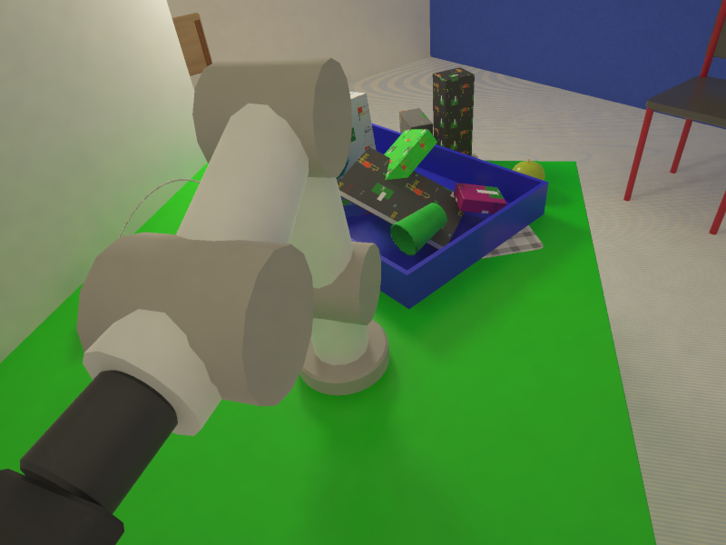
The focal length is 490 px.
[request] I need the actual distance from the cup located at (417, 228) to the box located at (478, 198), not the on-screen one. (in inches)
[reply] 6.7 inches
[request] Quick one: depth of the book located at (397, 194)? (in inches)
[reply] 39.1 inches
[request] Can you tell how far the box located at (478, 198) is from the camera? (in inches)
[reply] 38.6 inches
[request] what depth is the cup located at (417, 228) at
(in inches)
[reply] 35.2 inches
